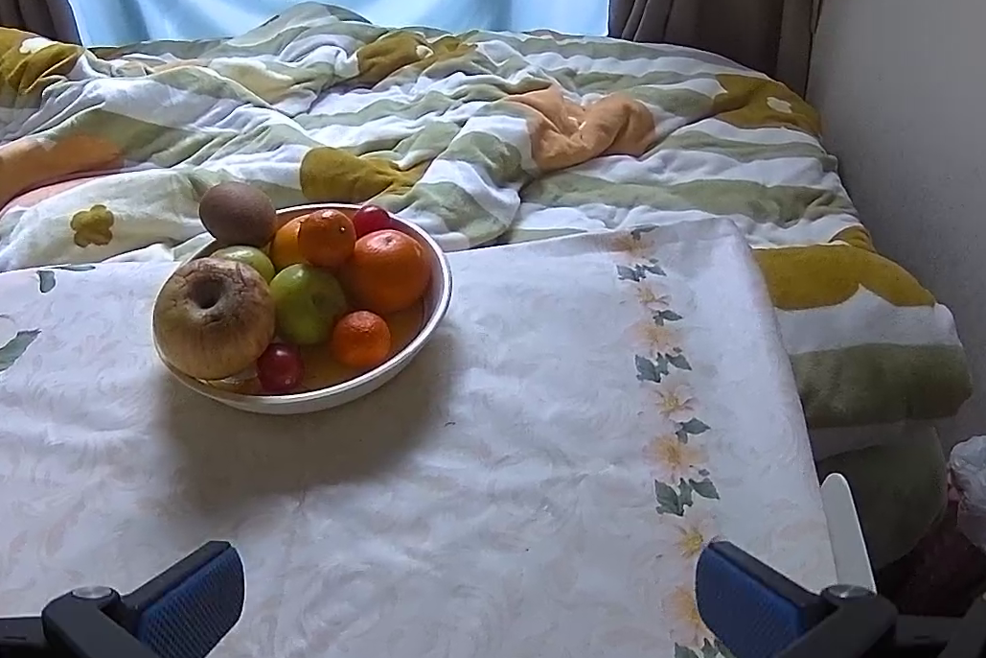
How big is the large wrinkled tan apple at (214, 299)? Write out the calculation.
Real span ≈ 7.2 cm
Edge pixels: (214, 255), (214, 381)
Apparent span = 381 - 255 = 126 px
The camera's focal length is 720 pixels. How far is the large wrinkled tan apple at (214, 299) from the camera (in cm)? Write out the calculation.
Distance = focal length · real span / apparent span = 720 · 7.2 / 126 = 41.1 cm
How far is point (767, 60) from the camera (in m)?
1.361
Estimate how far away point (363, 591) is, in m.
0.347
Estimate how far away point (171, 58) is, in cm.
130.4
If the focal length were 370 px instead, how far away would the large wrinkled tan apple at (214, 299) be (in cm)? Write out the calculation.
Distance = focal length · real span / apparent span = 370 · 7.2 / 126 = 21.1 cm
